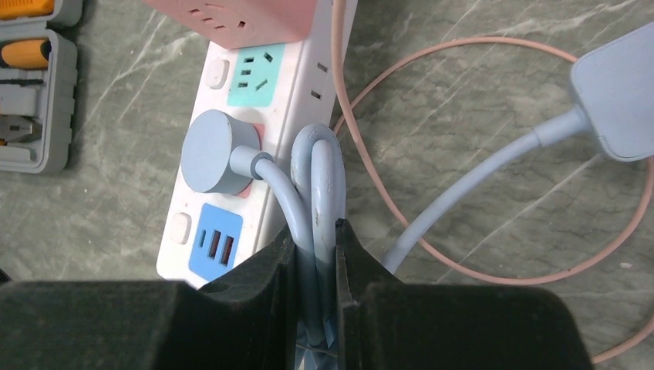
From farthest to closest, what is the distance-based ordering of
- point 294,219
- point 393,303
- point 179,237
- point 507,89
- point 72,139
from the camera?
point 72,139, point 507,89, point 179,237, point 294,219, point 393,303

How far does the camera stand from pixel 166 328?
32 mm

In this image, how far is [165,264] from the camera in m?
0.17

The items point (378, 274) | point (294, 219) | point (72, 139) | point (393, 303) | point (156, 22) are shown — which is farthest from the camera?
point (72, 139)

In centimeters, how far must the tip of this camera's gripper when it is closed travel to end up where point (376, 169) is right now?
7.2

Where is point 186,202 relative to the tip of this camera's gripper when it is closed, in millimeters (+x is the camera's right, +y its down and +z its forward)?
(-68, -9, 19)

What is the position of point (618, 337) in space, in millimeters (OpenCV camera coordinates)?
(142, 77, 165)

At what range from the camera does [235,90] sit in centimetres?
16.1

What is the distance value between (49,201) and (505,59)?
1.265ft

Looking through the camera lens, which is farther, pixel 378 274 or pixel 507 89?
pixel 507 89

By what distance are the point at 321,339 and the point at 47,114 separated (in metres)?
0.30

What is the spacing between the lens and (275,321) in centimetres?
6.9

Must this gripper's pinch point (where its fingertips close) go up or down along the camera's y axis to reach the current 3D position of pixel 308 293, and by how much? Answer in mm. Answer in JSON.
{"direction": "down", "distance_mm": 18}

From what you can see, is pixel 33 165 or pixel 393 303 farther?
pixel 33 165

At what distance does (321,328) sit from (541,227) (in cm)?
13.5

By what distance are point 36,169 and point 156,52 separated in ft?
0.47

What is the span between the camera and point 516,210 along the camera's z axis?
182 mm

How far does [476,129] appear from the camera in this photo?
0.19 meters

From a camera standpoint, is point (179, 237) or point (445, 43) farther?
point (445, 43)

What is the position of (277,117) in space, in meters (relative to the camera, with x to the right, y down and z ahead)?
(-0.024, -0.029, 0.145)

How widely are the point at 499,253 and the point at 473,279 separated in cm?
2.0

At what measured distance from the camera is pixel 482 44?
0.19 m

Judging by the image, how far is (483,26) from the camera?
0.627ft

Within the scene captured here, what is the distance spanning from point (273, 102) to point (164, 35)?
18.2 centimetres

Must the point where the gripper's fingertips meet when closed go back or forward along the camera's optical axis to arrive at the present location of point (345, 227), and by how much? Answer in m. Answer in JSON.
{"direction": "back", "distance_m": 0.022}

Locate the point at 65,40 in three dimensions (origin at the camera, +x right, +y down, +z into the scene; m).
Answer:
(-0.229, -0.123, 0.283)

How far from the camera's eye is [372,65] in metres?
0.21
